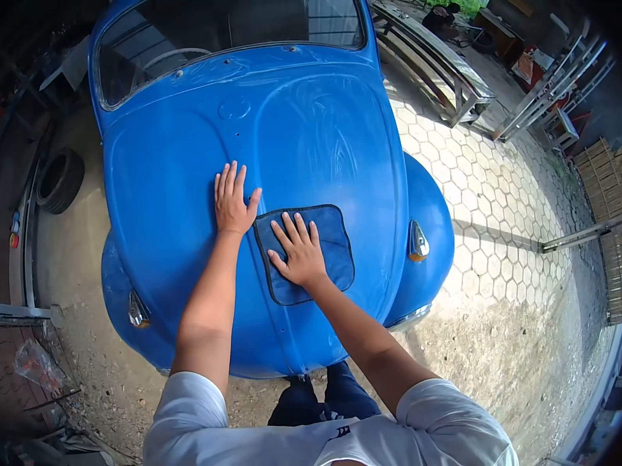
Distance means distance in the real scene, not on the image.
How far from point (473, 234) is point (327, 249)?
163.7 cm

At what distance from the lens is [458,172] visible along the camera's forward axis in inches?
69.04

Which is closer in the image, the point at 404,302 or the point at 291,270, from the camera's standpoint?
the point at 291,270

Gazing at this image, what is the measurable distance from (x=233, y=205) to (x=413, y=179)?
687mm

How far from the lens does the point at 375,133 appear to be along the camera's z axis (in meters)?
0.676

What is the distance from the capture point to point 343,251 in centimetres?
62.0

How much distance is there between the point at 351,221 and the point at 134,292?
2.410 feet

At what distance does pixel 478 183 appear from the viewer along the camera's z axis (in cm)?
175.8

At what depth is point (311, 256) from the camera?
574 millimetres

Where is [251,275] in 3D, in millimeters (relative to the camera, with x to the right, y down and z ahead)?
(-150, 107, 589)

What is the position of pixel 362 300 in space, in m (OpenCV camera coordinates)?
(0.153, 0.198, 0.674)

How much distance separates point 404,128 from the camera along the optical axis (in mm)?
1783

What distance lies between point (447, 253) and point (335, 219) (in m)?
0.582

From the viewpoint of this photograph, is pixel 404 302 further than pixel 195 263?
Yes

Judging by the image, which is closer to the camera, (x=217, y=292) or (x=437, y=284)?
(x=217, y=292)

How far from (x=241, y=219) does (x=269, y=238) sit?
0.087 metres

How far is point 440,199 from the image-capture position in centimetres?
87.6

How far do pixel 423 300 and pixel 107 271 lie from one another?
125.6cm

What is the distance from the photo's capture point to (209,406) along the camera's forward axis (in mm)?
211

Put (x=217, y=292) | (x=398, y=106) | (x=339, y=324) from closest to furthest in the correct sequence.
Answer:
(x=217, y=292) < (x=339, y=324) < (x=398, y=106)

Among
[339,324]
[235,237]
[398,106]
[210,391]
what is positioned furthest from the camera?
[398,106]

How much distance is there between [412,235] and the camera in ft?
2.523

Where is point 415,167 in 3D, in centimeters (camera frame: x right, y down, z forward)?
(44.7, -28.1, 92.7)
